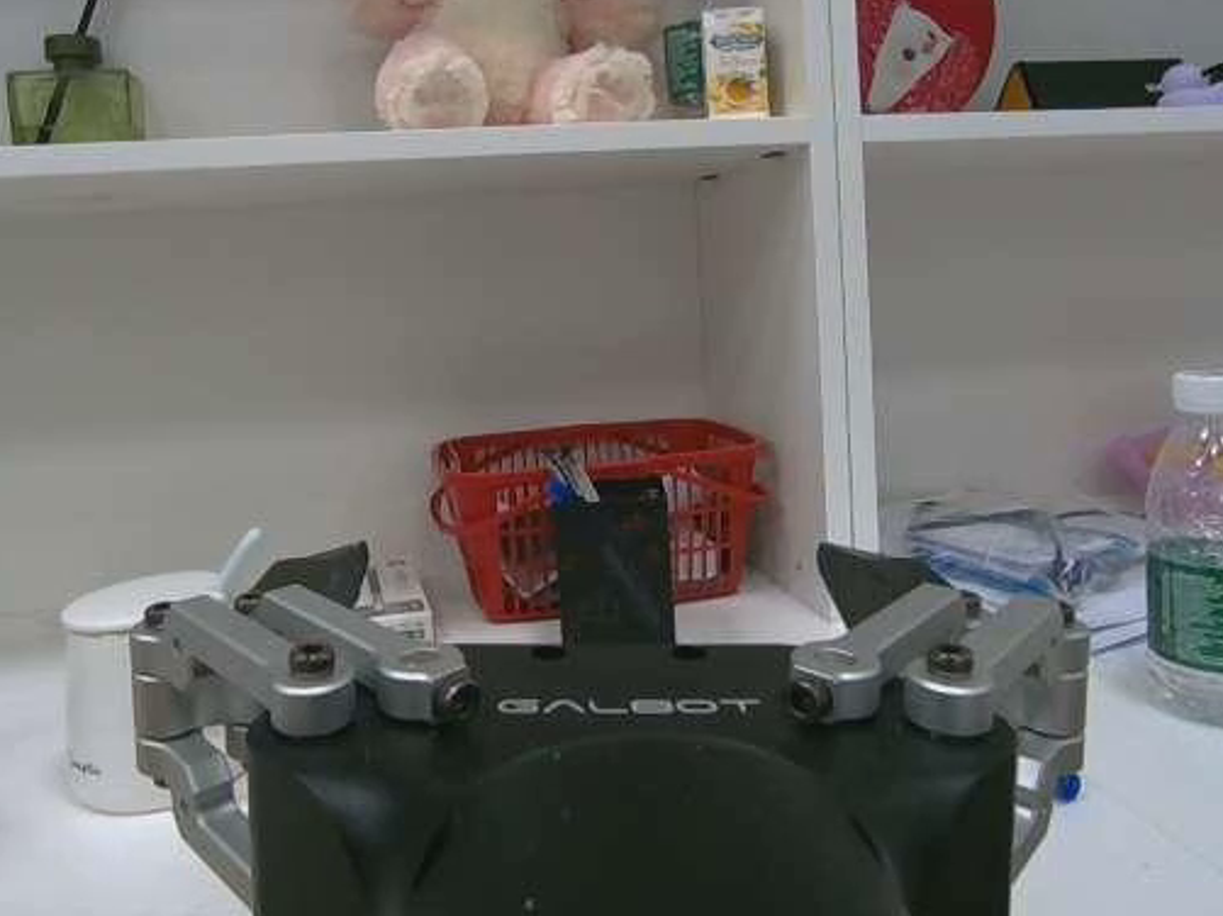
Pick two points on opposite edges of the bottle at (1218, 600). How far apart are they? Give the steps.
Physical span ≈ 17.8 cm
Edge pixels: (1218, 373), (1218, 724)
Span in the image = 724 - 373 = 351 px
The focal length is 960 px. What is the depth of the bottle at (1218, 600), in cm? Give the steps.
Distance = focal length · physical span / span in the image = 960 · 17.8 / 351 = 48.7 cm
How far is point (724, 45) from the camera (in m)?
0.652
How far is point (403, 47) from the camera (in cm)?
65.6
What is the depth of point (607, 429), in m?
0.855
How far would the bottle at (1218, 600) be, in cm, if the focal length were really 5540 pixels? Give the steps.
Distance = focal length · physical span / span in the image = 5540 · 17.8 / 351 = 280.9 cm
